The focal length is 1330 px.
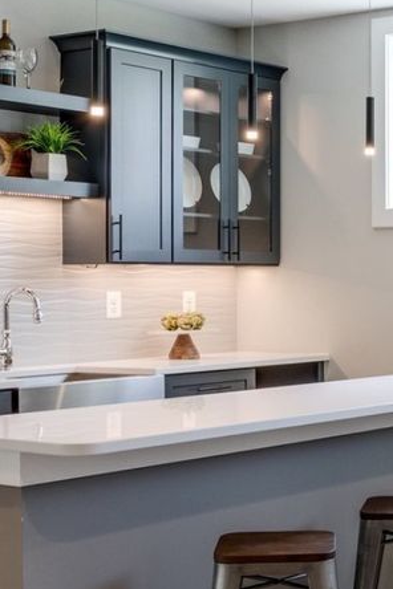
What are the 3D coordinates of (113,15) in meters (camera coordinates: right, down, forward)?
(-0.40, -1.36, 6.43)

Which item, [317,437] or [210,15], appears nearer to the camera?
[317,437]

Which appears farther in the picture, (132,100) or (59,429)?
(132,100)

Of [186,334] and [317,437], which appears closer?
[317,437]

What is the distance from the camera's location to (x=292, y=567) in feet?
10.6

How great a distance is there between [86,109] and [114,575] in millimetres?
2835

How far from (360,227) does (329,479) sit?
2.70 meters

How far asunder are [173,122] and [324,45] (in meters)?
1.09

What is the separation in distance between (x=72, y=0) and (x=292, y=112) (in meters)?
1.44

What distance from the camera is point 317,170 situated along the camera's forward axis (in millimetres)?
6945

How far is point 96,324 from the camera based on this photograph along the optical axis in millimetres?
6352

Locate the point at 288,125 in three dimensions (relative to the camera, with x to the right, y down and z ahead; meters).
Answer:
(0.49, -0.90, 7.05)

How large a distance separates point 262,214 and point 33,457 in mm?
3957

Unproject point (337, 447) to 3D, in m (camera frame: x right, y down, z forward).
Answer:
(0.46, 0.50, 4.34)

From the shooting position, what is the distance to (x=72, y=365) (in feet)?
20.2

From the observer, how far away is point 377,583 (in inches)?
159

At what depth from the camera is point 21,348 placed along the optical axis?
596 centimetres

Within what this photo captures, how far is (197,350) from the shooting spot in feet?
21.4

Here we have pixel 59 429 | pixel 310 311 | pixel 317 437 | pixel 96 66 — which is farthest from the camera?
pixel 310 311

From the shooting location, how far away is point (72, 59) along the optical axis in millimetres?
6077

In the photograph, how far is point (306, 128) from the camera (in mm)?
6981

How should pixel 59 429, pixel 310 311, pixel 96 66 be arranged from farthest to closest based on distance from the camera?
pixel 310 311
pixel 96 66
pixel 59 429

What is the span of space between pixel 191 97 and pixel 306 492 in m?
2.79
